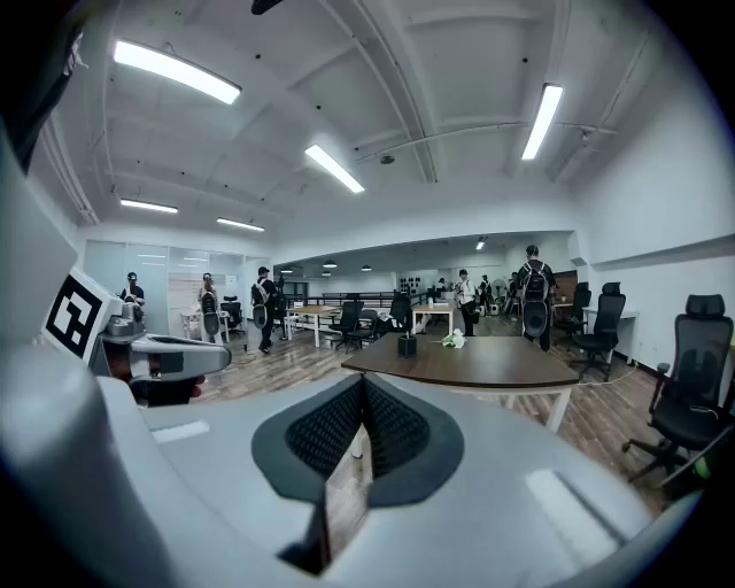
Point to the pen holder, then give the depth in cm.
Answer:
[405, 345], 105.1 cm

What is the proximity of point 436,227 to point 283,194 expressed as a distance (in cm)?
380.3

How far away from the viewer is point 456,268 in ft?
16.819

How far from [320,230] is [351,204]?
1102 mm

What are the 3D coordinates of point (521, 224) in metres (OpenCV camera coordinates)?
(2.837, -1.210, 2.411)

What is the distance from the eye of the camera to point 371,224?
3807mm

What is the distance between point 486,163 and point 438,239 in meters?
1.780

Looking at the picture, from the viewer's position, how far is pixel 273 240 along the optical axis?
17.545 feet

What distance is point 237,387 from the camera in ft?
5.645

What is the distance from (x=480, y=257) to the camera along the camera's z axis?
15.750 ft

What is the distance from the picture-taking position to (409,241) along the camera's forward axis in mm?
3420

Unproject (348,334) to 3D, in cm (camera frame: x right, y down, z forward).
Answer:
(-30.6, 77.8, 302.3)

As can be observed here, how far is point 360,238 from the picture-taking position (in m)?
3.946

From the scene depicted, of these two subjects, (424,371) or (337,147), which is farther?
(337,147)

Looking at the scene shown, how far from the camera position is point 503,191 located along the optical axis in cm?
252.3

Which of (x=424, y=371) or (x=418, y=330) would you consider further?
(x=418, y=330)

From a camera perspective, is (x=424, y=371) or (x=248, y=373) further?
(x=248, y=373)

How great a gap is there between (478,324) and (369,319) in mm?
3306
